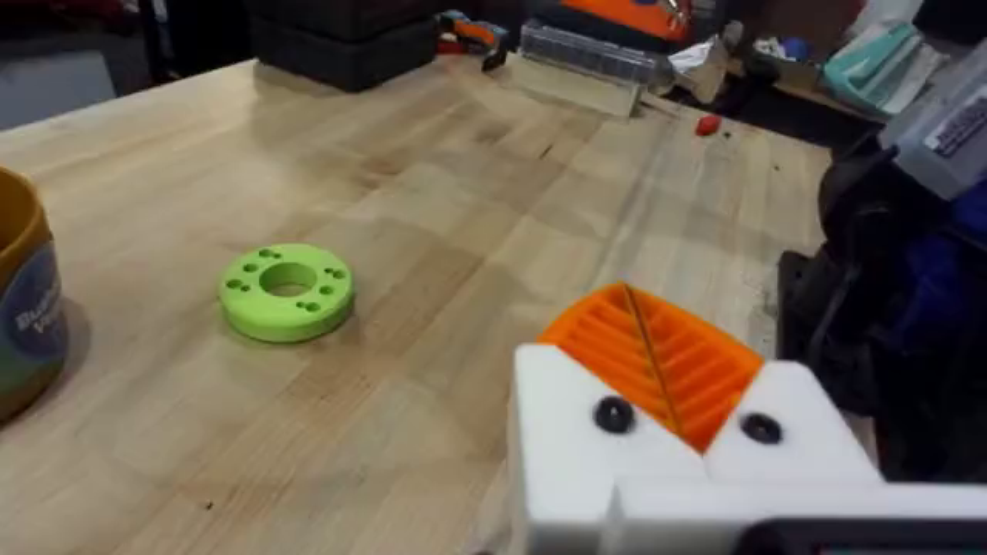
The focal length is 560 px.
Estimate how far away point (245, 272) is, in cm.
39.6
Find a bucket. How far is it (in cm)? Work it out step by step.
Pixel: (33, 318)
Edge pixels: (33, 191), (33, 400)
Size in pixels = 400 − 191 = 209 px
Physical size ≈ 11.2 cm
Depth = focal length × physical size ÷ size in pixels = 560 × 11.2 ÷ 209 = 30.0 cm
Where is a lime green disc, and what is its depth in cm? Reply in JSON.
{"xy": [286, 285], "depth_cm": 41.0}
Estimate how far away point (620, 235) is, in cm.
55.6
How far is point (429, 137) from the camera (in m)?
0.657
